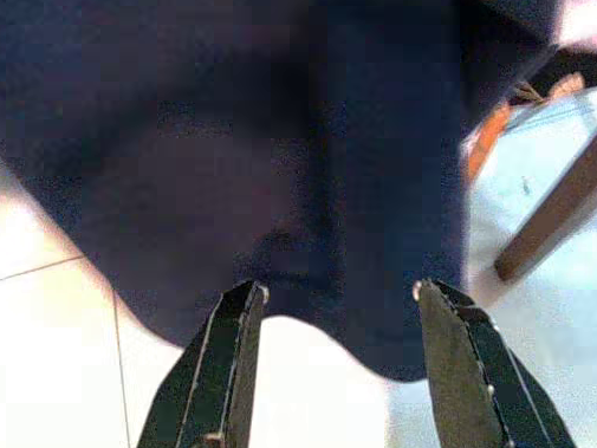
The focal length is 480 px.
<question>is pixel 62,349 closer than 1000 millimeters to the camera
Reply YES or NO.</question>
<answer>YES</answer>
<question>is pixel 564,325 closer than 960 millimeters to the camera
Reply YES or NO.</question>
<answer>YES</answer>
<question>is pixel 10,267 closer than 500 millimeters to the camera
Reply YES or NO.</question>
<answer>NO</answer>
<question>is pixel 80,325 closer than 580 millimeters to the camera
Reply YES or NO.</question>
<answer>NO</answer>
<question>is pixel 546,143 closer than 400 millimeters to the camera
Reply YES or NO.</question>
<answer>NO</answer>
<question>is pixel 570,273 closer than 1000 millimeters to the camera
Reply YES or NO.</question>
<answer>YES</answer>
